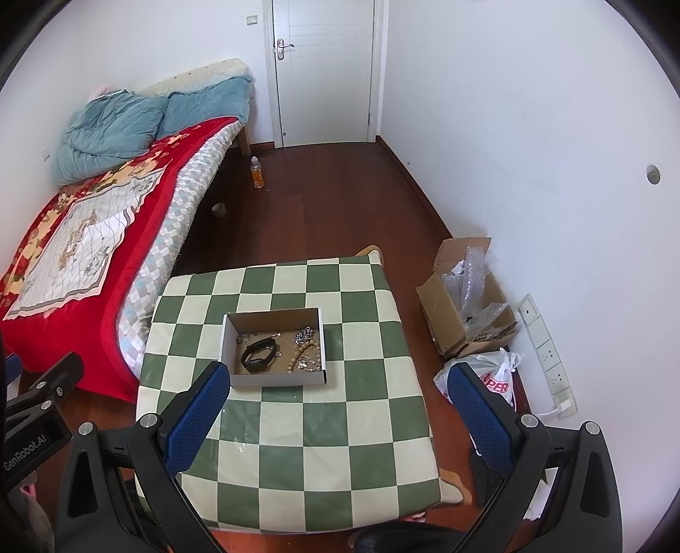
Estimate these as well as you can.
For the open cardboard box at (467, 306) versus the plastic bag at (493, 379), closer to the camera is the plastic bag.
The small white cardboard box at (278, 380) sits 410 millimetres from the camera.
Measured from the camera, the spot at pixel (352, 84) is 1696 millimetres away.
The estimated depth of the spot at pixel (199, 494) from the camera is 299 millimetres.
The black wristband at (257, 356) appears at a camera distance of 472 millimetres.
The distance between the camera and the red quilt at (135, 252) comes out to 595 millimetres.
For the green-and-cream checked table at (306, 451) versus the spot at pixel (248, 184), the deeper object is the spot at pixel (248, 184).
